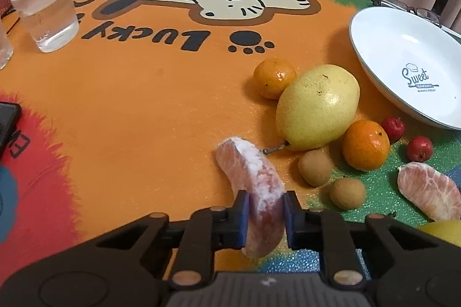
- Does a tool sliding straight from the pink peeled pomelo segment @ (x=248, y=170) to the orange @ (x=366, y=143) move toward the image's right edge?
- Yes
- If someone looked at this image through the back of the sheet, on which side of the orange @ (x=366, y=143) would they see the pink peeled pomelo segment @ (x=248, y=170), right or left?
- Right
